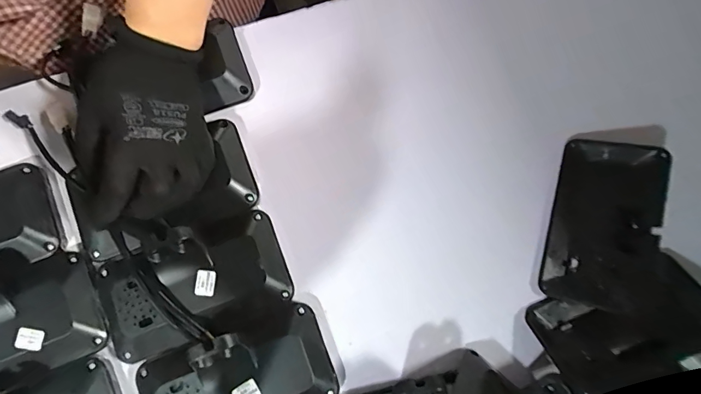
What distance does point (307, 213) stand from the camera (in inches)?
16.27

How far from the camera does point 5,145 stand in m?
0.401

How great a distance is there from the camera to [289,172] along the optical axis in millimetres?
421

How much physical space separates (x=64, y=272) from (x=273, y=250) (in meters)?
0.182

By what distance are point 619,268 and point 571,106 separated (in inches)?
7.72

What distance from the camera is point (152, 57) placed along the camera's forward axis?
0.327m

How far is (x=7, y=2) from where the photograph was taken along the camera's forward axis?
358 mm

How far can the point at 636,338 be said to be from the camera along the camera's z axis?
1.215ft

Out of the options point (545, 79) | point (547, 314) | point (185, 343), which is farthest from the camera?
point (545, 79)

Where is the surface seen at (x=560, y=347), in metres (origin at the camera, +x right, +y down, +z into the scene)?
(0.190, 0.137, 0.381)

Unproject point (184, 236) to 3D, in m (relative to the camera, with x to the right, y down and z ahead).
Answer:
(-0.135, 0.032, 0.341)

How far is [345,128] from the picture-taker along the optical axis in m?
0.453

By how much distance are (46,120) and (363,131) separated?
0.310 meters

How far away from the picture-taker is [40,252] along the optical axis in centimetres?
37.0

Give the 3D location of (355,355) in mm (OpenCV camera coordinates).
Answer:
(5, 144, 383)

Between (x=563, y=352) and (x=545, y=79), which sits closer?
(x=563, y=352)

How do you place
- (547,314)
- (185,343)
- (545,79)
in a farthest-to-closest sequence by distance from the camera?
(545,79) → (547,314) → (185,343)

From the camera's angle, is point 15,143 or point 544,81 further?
point 544,81

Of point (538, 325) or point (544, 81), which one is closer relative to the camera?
point (538, 325)

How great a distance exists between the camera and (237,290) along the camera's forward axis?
1.195 ft

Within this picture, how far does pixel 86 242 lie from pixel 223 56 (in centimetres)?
20.9

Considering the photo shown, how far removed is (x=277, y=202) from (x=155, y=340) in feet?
0.518

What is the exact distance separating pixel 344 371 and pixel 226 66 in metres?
0.304
